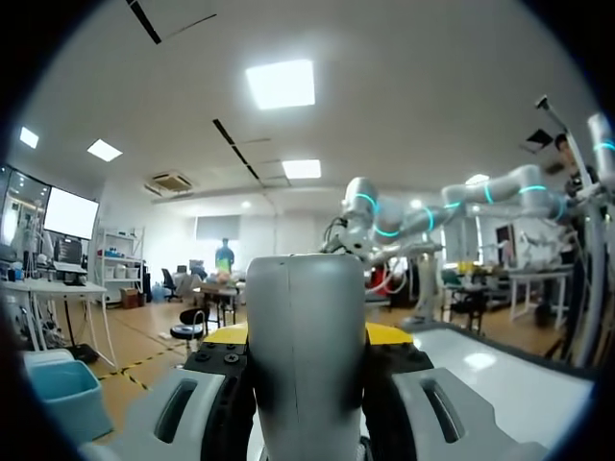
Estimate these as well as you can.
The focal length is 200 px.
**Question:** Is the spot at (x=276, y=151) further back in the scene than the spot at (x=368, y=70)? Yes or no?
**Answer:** Yes.

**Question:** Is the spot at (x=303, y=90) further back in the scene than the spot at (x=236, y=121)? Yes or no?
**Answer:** No.

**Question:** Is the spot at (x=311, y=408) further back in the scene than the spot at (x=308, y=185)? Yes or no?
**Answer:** No.

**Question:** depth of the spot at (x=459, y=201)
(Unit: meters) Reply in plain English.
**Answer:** The depth is 0.62 m.

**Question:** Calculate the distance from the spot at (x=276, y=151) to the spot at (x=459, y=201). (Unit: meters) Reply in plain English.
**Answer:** Around 2.65 m.

